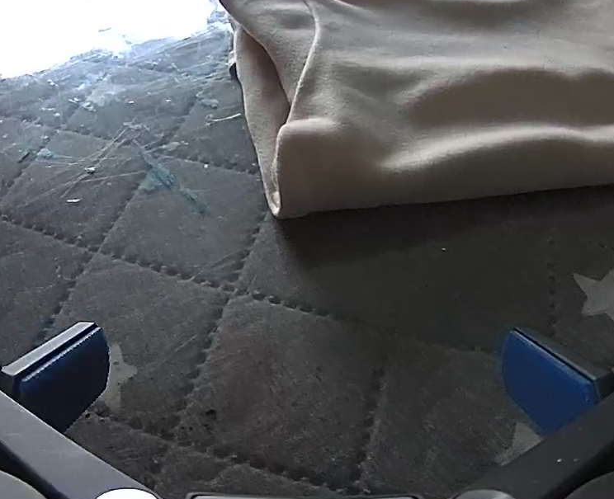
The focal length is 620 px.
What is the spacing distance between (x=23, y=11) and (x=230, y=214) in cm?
22.7

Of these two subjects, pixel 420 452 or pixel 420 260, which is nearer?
pixel 420 452

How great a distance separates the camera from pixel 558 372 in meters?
0.112

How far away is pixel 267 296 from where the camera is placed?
0.620ft

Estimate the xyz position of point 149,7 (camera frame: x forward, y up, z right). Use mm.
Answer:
(322, 136, -90)

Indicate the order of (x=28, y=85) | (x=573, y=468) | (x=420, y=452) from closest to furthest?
(x=573, y=468) < (x=420, y=452) < (x=28, y=85)

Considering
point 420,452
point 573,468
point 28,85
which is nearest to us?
point 573,468

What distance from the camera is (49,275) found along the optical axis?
0.190 m

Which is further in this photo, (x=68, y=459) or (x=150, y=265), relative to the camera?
(x=150, y=265)

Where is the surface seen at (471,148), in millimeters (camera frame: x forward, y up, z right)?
(209, 35, 58)

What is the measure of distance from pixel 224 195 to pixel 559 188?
127 millimetres

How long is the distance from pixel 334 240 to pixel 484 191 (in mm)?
58

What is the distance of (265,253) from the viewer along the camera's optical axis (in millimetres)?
201

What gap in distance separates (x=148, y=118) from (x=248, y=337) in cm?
11.6

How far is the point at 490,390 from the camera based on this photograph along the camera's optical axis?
168 mm

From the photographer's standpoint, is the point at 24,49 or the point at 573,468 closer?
the point at 573,468

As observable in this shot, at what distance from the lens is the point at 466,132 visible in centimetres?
22.1

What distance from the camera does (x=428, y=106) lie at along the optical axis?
0.225 metres

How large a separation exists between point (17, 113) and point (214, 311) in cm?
14.3

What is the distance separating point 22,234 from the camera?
201 millimetres

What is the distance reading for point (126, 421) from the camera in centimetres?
15.8

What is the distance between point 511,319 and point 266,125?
118mm

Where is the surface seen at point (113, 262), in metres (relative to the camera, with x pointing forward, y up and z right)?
(0.195, -0.005, -0.063)
